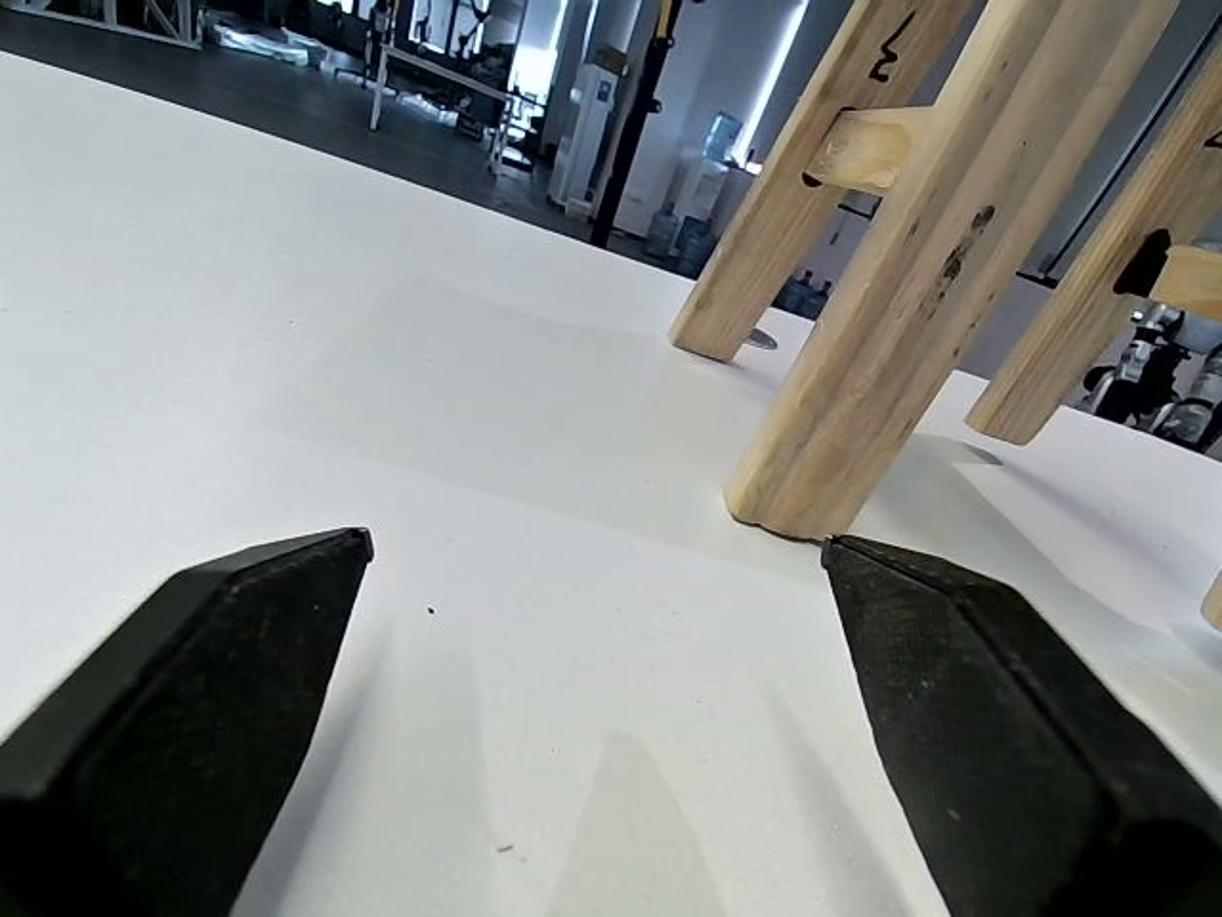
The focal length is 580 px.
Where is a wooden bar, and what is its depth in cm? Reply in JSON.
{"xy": [1045, 67], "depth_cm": 14.2}
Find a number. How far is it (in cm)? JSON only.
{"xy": [888, 58], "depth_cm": 25.1}
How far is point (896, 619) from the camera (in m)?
0.079
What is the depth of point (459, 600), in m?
0.130
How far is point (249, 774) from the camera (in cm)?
6.7
